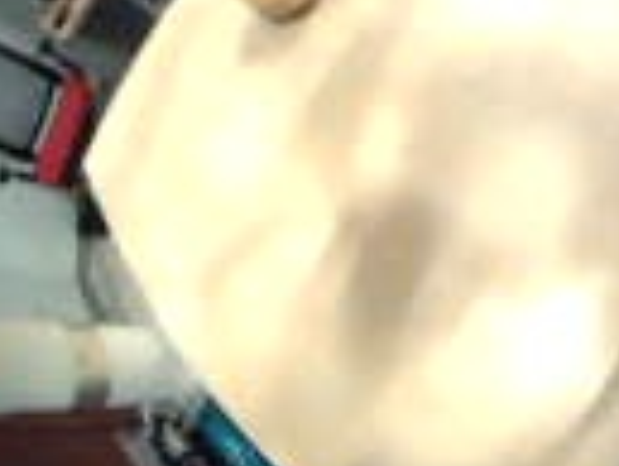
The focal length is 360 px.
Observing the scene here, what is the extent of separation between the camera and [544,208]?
21.9 centimetres

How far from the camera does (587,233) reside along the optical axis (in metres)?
0.201

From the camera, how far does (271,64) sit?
0.390 metres

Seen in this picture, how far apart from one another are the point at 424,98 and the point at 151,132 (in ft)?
1.343

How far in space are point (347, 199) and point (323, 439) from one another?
8.25 inches

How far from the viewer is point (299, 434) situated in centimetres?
32.4

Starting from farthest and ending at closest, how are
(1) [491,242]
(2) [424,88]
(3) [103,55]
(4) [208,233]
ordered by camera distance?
(3) [103,55], (4) [208,233], (2) [424,88], (1) [491,242]

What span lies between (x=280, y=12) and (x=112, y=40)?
230.3 centimetres

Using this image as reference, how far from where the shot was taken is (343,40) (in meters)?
0.335

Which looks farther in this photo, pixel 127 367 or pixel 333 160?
pixel 127 367

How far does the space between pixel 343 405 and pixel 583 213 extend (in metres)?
0.239

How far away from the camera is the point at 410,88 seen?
11.28 inches

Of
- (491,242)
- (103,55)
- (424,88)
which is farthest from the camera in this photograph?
(103,55)

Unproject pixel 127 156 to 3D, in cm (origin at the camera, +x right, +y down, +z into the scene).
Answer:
(-28.8, -10.1, 54.9)

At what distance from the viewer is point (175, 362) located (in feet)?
1.496

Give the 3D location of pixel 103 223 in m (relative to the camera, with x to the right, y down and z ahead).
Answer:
(-1.206, 0.010, 2.082)

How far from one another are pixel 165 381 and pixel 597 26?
59.5cm

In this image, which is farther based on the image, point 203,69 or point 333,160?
point 203,69

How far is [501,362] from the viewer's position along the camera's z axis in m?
0.233

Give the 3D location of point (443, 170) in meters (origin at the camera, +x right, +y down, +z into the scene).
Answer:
(0.103, -0.045, 0.265)

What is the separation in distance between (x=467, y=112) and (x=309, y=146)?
0.154 meters

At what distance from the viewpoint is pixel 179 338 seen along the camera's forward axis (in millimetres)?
425
